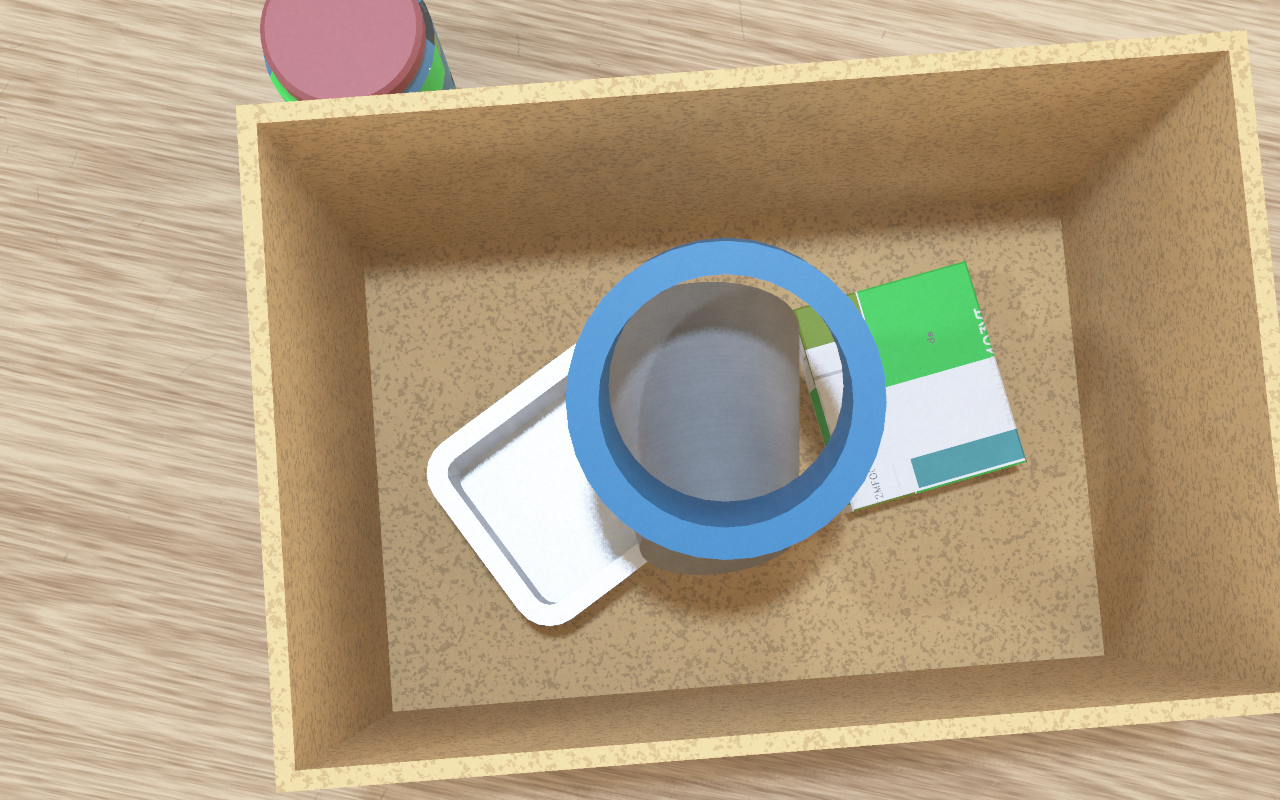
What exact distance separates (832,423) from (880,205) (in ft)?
0.309

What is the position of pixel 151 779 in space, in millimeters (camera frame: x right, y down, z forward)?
(-197, 153, 740)

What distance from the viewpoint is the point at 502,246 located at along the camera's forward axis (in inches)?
29.81

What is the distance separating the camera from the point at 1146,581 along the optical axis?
0.675 meters

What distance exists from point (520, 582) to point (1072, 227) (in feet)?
0.869

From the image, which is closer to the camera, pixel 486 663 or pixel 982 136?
pixel 982 136

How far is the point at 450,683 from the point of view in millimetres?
741

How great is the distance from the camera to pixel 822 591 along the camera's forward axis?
2.444 ft

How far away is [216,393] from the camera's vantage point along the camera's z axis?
2.474ft

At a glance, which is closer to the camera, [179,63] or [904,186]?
[904,186]

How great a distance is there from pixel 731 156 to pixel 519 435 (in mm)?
170

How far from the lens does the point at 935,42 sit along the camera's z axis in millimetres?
769

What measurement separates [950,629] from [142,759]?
331 millimetres

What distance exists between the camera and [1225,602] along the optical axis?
58.7 centimetres

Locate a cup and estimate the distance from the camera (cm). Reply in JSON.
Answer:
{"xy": [710, 400], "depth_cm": 61.3}

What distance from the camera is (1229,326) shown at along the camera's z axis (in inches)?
22.16

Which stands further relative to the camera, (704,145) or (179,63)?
(179,63)

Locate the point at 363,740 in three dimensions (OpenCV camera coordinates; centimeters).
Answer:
(-9.2, 11.3, 60.9)
